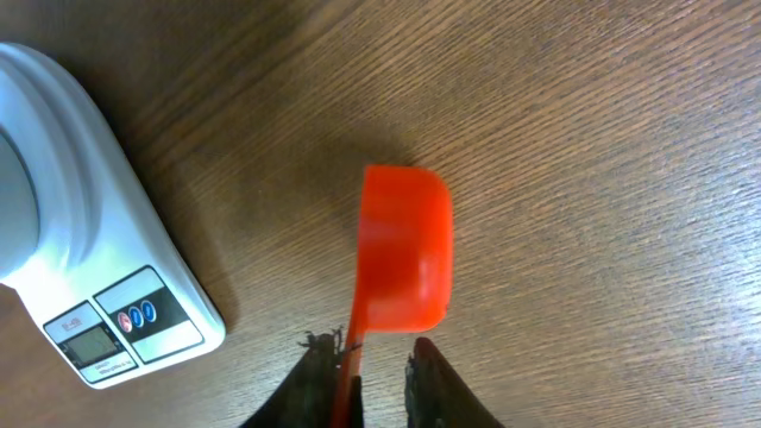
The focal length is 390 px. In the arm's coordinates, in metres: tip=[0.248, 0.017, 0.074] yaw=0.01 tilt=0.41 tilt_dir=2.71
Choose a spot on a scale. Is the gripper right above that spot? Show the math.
Scale: pixel (93, 268)
Spot straight below the gripper: (446, 247)
Offset right in the image ≈ -0.209 m
Offset up in the image ≈ -0.035 m
Image right, in the arm's axes = (cos(yaw), sin(yaw)) = (cos(0.01), sin(0.01)) = (1.000, 0.010)
Image up, in the arm's axes = (-sin(yaw), cos(yaw)) = (-0.010, 1.000)
Move = offset right × image right + offset up × image up = -0.209 × (1.000, 0.010) + (-0.035) × (-0.010, 1.000) = (-0.209, -0.037) m
Target = tip + move = (0.248, 0.017) + (-0.209, -0.037) = (0.039, -0.020) m
Distance to move = √((-0.209)² + (-0.037)²) = 0.212 m
Lined up (within 0.02 m)? 0.212 ≥ 0.02, so no
